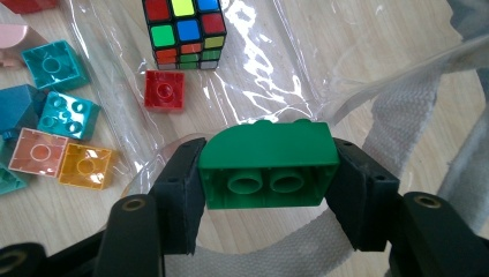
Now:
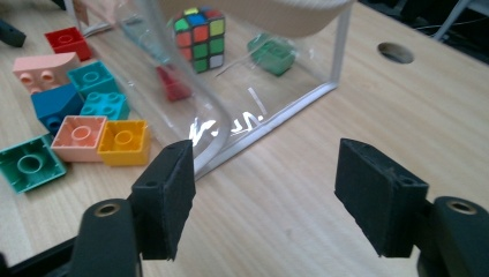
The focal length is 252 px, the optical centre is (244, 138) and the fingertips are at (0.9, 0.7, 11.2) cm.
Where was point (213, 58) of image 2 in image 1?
[206, 63]
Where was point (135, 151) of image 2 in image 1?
[97, 187]
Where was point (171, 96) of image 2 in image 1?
[154, 111]
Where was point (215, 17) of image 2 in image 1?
[214, 32]
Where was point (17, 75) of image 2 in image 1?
out of view
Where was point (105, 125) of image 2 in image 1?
[67, 147]
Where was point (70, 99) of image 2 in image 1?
[26, 109]
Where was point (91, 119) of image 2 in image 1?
[52, 137]
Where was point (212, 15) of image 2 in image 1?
[212, 27]
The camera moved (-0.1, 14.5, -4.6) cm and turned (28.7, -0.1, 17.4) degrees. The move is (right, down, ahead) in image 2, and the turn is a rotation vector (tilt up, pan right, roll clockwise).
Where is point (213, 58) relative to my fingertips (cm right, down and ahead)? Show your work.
In image 1: (206, 63)
Lens distortion: small
Without the rotation = (206, 63) rotated by (-28.7, 0.1, -17.4) degrees = (206, 205)
Shift in y = 205 - 58 = 147 px
Pixels from centre = 205 - 138 = 67 px
Depth = (focal length × move down - pixels from centre × move ahead) / shift = (252 × 14.5 - 67 × (-4.6)) / 147 = (3654 - (-308.2)) / 147 = 3962.2 / 147 = 27.0 cm
Right of the camera = (x - centre x) × depth / focal length = (213 - 244) × 27.0 / 252 = -3.3 cm
Down from the camera = (y - centre y) × depth / focal length = (58 - 138) × 27.0 / 252 = -8.6 cm
Offset = (right, down, depth) - fingertips = (-3.3, -8.6, 27.0) - (0.9, 0.7, 11.2) = (-4.2, -9.3, 15.8) cm
Between the fingers? no
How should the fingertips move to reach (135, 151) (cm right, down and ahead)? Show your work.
In image 1: (97, 187)
Lens distortion: small
Without the rotation = (97, 187) rotated by (-28.7, 0.1, -17.4) degrees = (100, 410)
Shift in y = 410 - 151 = 259 px
Pixels from centre = 410 - 138 = 272 px
Depth = (focal length × move down - pixels from centre × move ahead) / shift = (252 × 14.5 - 272 × (-4.6)) / 259 = (3654 - (-1251.2)) / 259 = 4905.2 / 259 = 18.9 cm
Right of the camera = (x - centre x) × depth / focal length = (135 - 244) × 18.9 / 252 = -8.2 cm
Down from the camera = (y - centre y) × depth / focal length = (151 - 138) × 18.9 / 252 = 1.0 cm
Offset = (right, down, depth) - fingertips = (-8.2, 1.0, 18.9) - (0.9, 0.7, 11.2) = (-9.1, 0.3, 7.7) cm
Between the fingers? no
